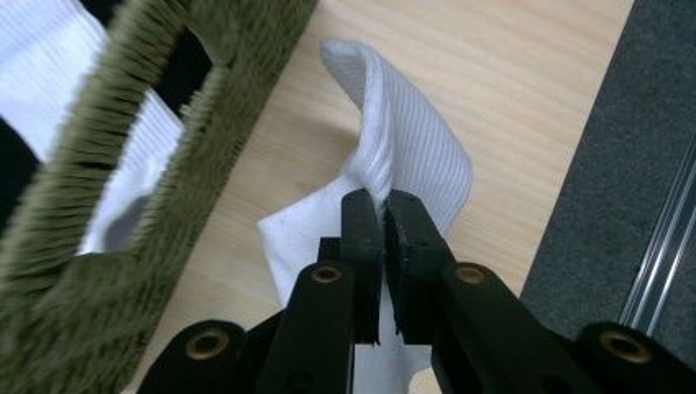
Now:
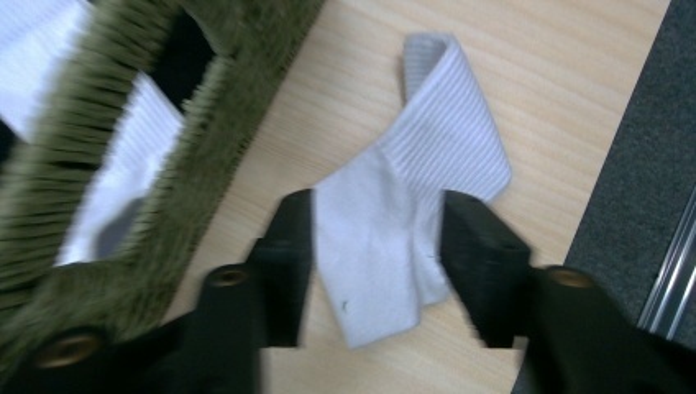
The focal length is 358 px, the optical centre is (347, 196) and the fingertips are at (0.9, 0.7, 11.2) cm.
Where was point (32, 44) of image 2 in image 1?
[38, 54]
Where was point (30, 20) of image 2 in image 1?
[35, 31]
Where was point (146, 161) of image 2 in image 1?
[147, 163]
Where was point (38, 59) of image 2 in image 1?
[44, 69]
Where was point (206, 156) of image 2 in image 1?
[204, 157]
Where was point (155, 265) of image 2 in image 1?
[158, 258]
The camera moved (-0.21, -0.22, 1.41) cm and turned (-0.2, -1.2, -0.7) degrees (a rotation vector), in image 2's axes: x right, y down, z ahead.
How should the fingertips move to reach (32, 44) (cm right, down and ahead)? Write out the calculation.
Match in image 1: (38, 54)
Lens distortion: small
Corrected for the turn = (38, 54) rotated by (0.2, 1.2, 0.7) degrees = (52, 51)
Disparity in x = 52 − 32 = 20 px
Pixels from centre = 52 − 347 = -295 px
Depth = (focal length × move right − pixels from centre × move ahead) / disparity = (358 × (-0.21) − (-295) × 1.41) / 20 = (-75.18 − (-415.95)) / 20 = 340.77 / 20 = 17.0 cm
Right of the camera ≈ -15.1 cm
Down from the camera ≈ -7.3 cm
From the fingertips = (right, down, depth) − fingertips = (-15.1, -7.3, 17.0) − (0.9, 0.7, 11.2) = (-16.0, -8.0, 5.8) cm
Would the fingertips close on that exact spot? no
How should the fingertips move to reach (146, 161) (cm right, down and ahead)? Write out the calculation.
Match in image 1: (147, 163)
Lens distortion: small
Corrected for the turn = (147, 163) rotated by (0.2, 1.2, 0.7) degrees = (157, 160)
Disparity in x = 157 − 146 = 11 px
Pixels from centre = 157 − 347 = -190 px
Depth = (focal length × move right − pixels from centre × move ahead) / disparity = (358 × (-0.21) − (-190) × 1.41) / 11 = (-75.18 − (-267.9)) / 11 = 192.72 / 11 = 17.5 cm
Right of the camera = (x − centre x) × depth / focal length = (146 − 347) × 17.5 / 358 = -9.8 cm
Down from the camera = (y − centre y) × depth / focal length = (161 − 196) × 17.5 / 358 = -1.7 cm
From the fingertips = (right, down, depth) − fingertips = (-9.8, -1.7, 17.5) − (0.9, 0.7, 11.2) = (-10.7, -2.4, 6.3) cm
Would the fingertips close on that exact spot? no
